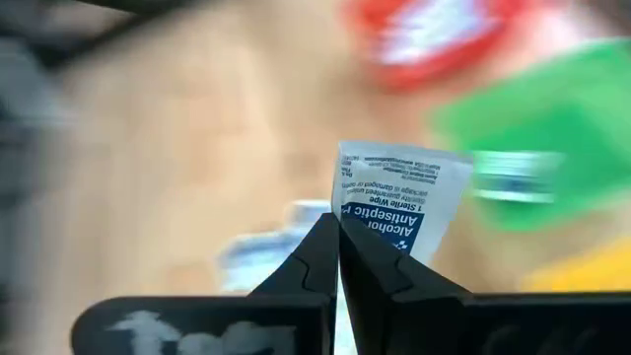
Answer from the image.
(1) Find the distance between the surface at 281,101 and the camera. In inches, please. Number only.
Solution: 15.9
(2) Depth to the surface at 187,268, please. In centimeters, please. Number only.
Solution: 35.0
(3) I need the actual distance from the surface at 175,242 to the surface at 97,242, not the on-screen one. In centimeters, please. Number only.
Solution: 12.2
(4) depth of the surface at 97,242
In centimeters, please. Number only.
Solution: 40.6
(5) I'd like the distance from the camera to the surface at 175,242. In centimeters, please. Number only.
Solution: 36.9
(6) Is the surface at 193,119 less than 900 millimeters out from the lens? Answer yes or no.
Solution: yes
